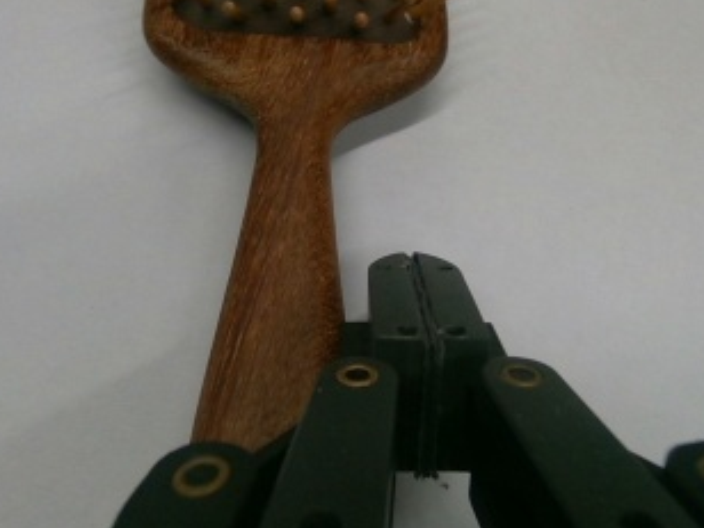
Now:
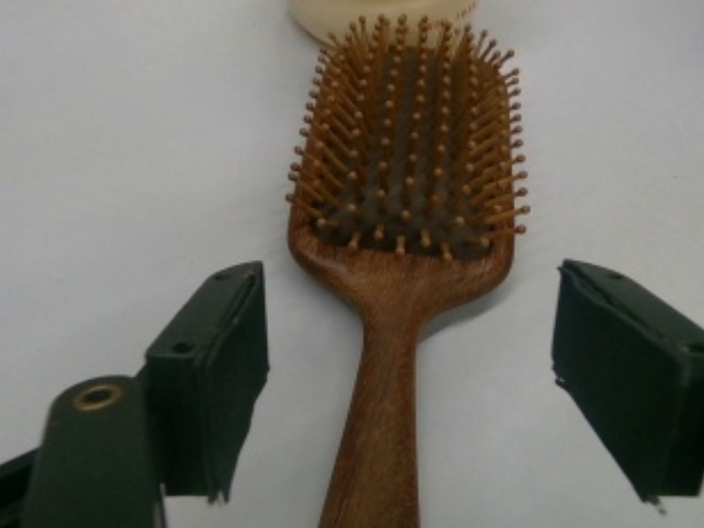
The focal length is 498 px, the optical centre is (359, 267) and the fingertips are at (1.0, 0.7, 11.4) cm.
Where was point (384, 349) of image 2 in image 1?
[285, 147]
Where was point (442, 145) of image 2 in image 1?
out of view
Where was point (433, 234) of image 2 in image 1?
[342, 4]
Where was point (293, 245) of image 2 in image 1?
[150, 33]
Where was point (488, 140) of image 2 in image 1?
out of view
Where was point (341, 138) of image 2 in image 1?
out of view
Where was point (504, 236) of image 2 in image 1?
[433, 5]
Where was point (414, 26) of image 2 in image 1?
out of view
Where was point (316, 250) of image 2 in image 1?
[183, 36]
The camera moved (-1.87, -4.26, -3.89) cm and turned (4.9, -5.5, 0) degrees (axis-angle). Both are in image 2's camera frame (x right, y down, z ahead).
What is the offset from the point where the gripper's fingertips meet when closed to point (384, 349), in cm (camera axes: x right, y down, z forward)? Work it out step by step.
Match in image 1: (285, 147)
Lens distortion: small
Without the rotation = (285, 147) rotated by (-4.9, 5.5, 0) degrees = (334, 192)
Disparity in y = 192 - 349 = -157 px
Pixels from centre = 192 - 267 = -75 px
Depth = (focal length × move down - pixels from centre × move ahead) / disparity = (498 × (-4.26) - (-75) × (-3.89)) / (-157) = (-2121.48 - 291.75) / (-157) = -2413.23 / (-157) = 15.4 cm
Right of the camera = (x - centre x) × depth / focal length = (384 - 359) × 15.4 / 498 = 0.8 cm
Down from the camera = (y - centre y) × depth / focal length = (349 - 267) × 15.4 / 498 = 2.5 cm
From the fingertips = (right, down, depth) - fingertips = (0.8, 2.5, 15.4) - (1.0, 0.7, 11.4) = (-0.2, 1.8, 4.0) cm
Would the fingertips close on that exact spot? no
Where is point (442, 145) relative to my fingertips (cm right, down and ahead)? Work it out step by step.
Match in image 1: out of view, so can't triangulate
Depth ≈ 18.8 cm
Right of the camera = (x - centre x) × depth / focal length = (442 - 359) × 18.8 / 498 = 3.1 cm
Down from the camera = (y - centre y) × depth / focal length = (145 - 267) × 18.8 / 498 = -4.6 cm
From the fingertips = (right, down, depth) - fingertips = (3.1, -4.6, 18.8) - (1.0, 0.7, 11.4) = (2.1, -5.3, 7.4) cm
Would the fingertips close on that exact spot? no
